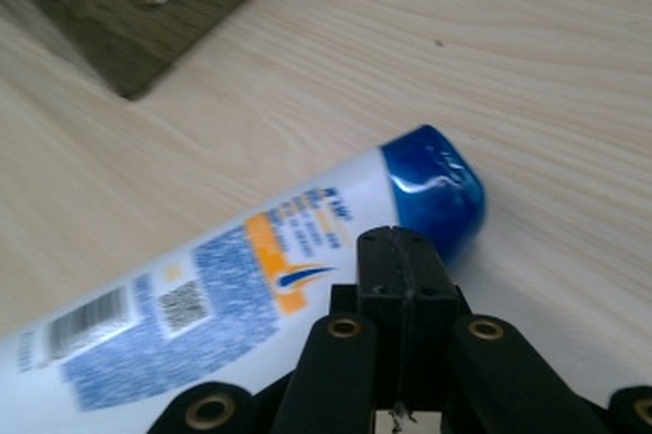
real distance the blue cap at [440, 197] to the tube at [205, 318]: 79 millimeters
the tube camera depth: 119 millimeters
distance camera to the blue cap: 128 millimeters
